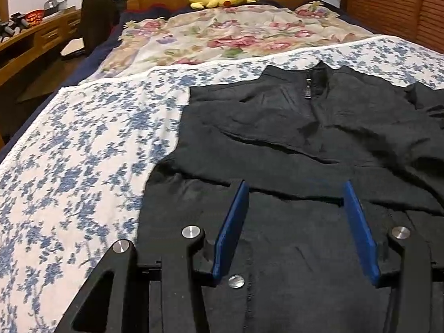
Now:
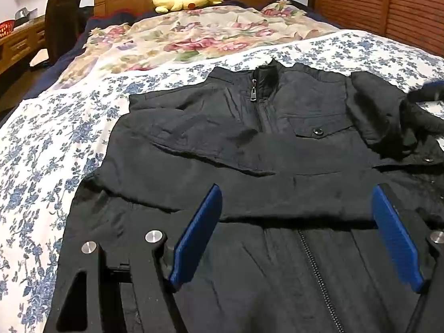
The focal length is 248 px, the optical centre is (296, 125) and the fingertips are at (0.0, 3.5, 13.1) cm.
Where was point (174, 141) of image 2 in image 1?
[245, 130]
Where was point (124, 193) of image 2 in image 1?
[204, 176]
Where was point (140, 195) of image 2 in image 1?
[222, 177]
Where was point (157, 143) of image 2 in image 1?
[228, 131]
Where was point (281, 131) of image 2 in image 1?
[338, 125]
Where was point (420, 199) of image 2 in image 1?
out of view
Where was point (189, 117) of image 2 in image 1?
[258, 110]
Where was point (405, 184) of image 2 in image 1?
[442, 178]
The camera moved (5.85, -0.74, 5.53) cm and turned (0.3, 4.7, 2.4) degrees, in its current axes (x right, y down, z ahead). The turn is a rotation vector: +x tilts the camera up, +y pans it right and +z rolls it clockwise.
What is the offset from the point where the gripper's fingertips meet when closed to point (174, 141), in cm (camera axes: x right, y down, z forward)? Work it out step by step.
Match in image 1: (245, 130)
Lens distortion: too large to triangulate
Depth ≈ 30.2 cm
Right of the camera ≈ -16.4 cm
Down from the camera ≈ 2.1 cm
Offset = (right, down, depth) - fingertips = (-16.4, 2.1, 30.2) - (0.0, 3.5, 13.1) = (-16.4, -1.4, 17.1) cm
Would closing now pinch that exact spot? no
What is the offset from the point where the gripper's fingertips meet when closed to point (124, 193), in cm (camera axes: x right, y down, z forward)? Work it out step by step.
Match in image 1: (204, 176)
Lens distortion: too large to triangulate
Depth ≈ 21.9 cm
Right of the camera ≈ -19.2 cm
Down from the camera ≈ 7.6 cm
Offset = (right, down, depth) - fingertips = (-19.2, 7.6, 21.9) - (0.0, 3.5, 13.1) = (-19.2, 4.1, 8.8) cm
Would closing now pinch that exact spot? no
